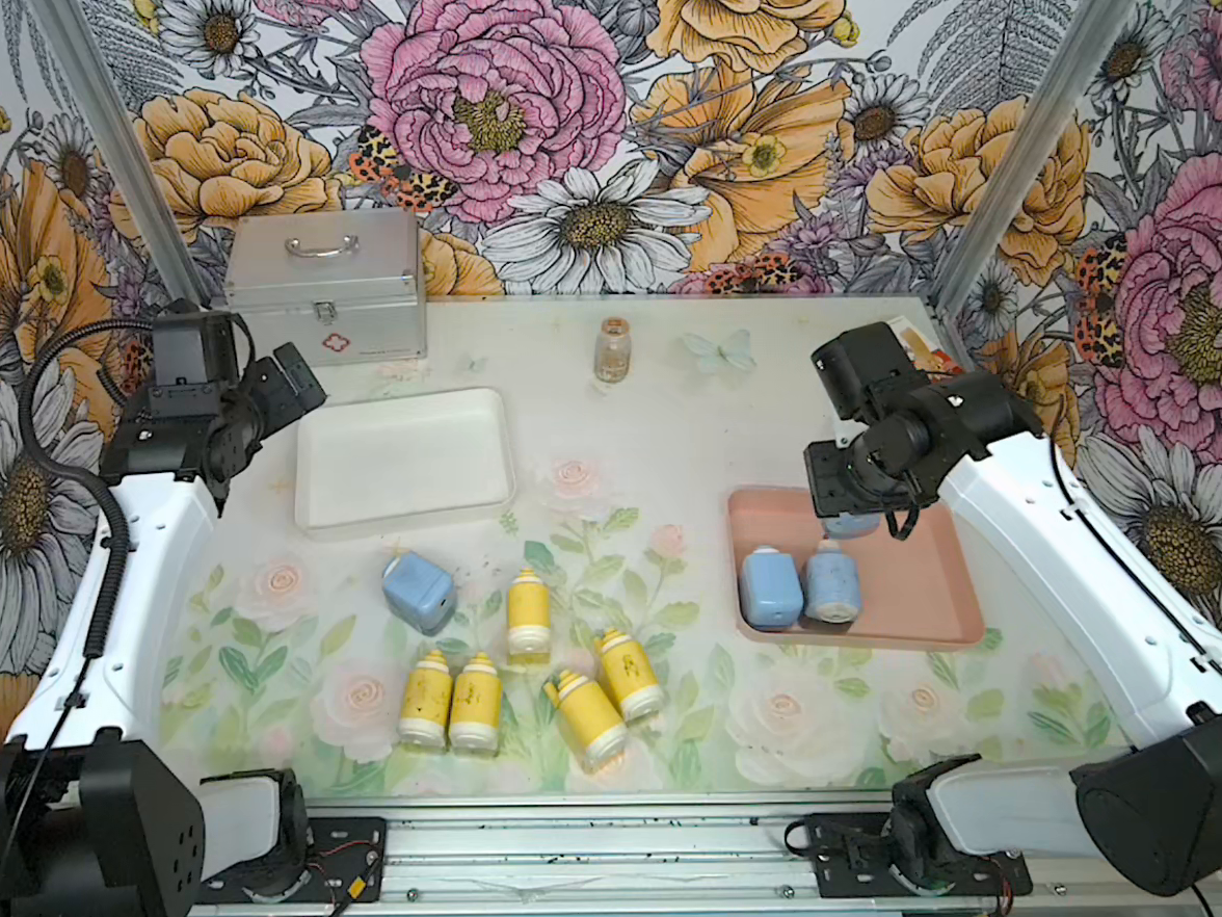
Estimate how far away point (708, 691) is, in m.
0.864
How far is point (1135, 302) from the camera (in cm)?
88.7
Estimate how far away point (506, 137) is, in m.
1.058
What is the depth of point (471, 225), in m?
1.170
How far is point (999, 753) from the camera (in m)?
0.818
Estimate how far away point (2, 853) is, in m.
0.393
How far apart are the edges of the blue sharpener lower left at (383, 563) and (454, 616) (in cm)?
9.7
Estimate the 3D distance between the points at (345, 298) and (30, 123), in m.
0.400
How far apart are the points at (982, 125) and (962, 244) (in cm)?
20.1
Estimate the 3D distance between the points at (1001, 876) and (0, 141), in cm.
123.1
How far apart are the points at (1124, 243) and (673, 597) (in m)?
0.658
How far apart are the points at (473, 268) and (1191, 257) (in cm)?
88.7
